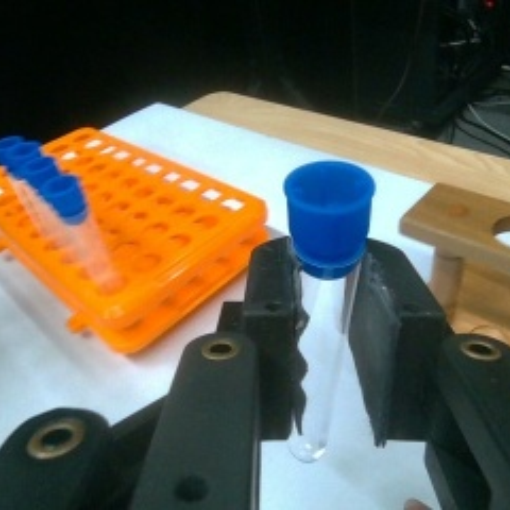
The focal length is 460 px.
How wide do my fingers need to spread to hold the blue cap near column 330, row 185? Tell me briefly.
It's about 12 millimetres across.
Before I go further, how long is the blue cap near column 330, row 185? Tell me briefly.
19 millimetres.
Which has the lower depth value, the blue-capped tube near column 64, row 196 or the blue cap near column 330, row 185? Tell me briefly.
It looks like the blue cap is nearer.
